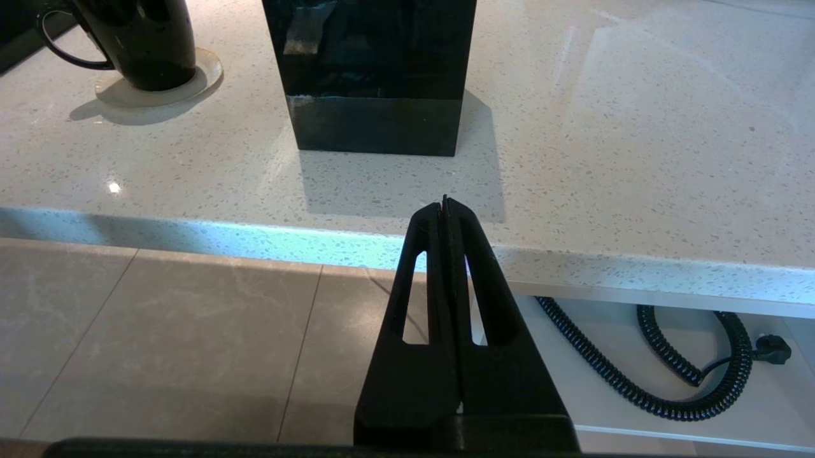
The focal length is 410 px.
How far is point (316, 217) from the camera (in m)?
0.281
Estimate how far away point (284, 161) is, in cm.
32.0
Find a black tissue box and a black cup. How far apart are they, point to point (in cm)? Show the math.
Black tissue box: at (372, 70), depth ≈ 27.4 cm
Black cup: at (136, 42), depth ≈ 34.7 cm
Difference in the image plane ≈ 21.6 cm
Depth difference = 34.7 − 27.4 = 7.3 cm
Distance = √(difference in the image plane² + depth difference²) = √(21.6² + 7.3²) = 22.8 cm
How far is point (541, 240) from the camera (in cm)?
26.7
